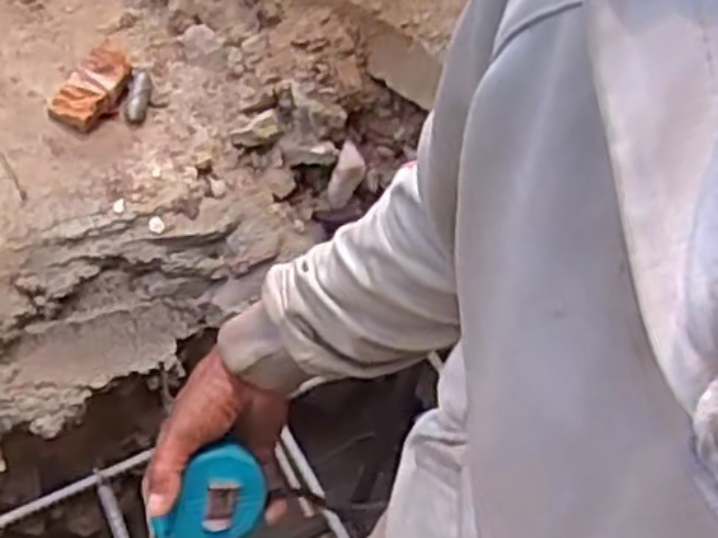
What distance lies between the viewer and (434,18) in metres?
1.033

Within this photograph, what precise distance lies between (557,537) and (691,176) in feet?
0.464

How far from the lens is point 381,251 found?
57.0 cm

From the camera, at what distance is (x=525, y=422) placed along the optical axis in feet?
1.052

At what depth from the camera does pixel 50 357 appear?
1.009 metres

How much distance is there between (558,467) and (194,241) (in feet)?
2.630

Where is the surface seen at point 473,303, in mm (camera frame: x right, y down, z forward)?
(40, 12, 345)

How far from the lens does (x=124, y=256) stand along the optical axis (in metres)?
1.025

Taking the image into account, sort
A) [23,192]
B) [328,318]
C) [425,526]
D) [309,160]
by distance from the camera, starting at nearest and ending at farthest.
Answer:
[425,526]
[328,318]
[23,192]
[309,160]

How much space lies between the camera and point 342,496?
1475 mm

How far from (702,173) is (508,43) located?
0.081 metres

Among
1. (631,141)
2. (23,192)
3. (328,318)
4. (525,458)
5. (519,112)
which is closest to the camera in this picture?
(631,141)

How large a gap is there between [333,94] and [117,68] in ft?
0.873

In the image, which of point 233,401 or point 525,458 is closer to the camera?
point 525,458

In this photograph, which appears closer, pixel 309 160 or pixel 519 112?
pixel 519 112

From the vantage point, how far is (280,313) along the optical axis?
24.82 inches

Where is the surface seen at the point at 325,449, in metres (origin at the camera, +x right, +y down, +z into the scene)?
(-0.053, 0.273, 1.463)

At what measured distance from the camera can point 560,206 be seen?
0.909 feet

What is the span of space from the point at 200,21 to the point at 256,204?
0.244 m

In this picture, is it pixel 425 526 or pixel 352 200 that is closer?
pixel 425 526

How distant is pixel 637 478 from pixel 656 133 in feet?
0.325

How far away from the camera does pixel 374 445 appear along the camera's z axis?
148.9 centimetres

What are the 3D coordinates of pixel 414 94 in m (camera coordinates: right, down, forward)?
(0.063, -0.197, 1.066)
